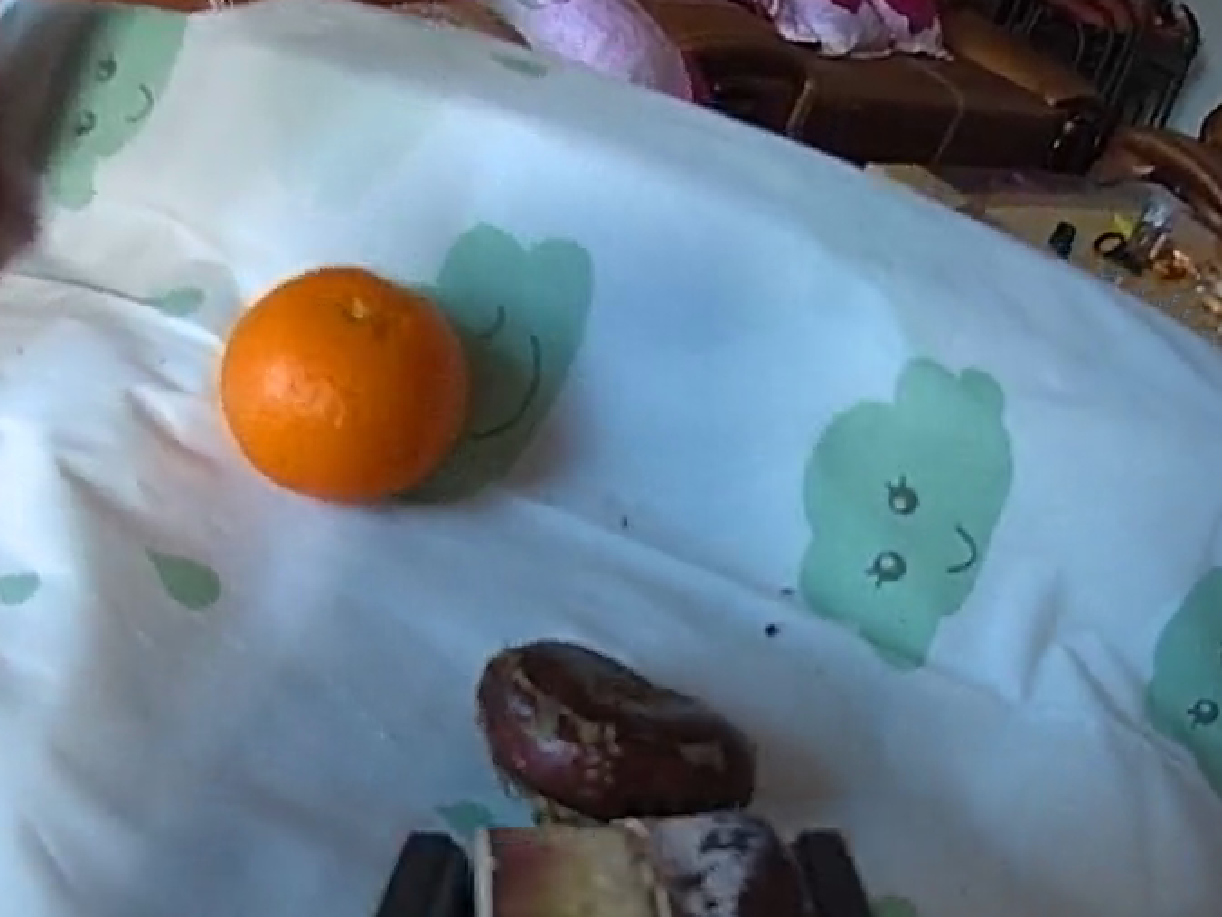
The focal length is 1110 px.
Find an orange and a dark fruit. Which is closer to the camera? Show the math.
Orange: pixel (342, 384), depth ≈ 18.8 cm
Dark fruit: pixel (613, 737), depth ≈ 14.7 cm
Comparison: 14.7 < 18.8
Answer: dark fruit
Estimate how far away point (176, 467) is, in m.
0.19
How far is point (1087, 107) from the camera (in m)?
3.08
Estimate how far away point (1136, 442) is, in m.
0.23
